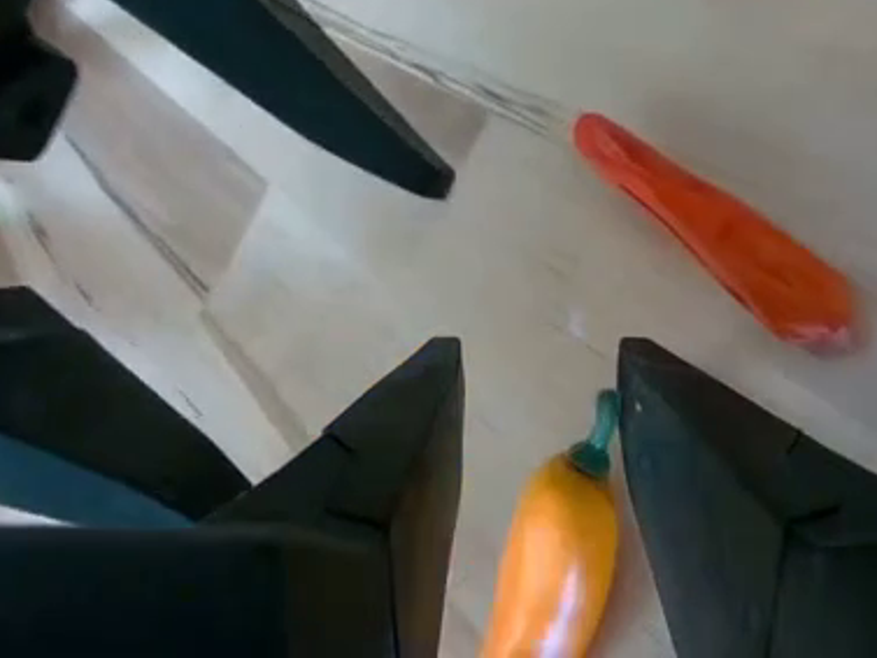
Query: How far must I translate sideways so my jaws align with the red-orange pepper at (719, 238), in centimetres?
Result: right 2.4
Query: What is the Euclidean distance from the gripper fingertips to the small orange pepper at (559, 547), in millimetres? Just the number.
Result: 24
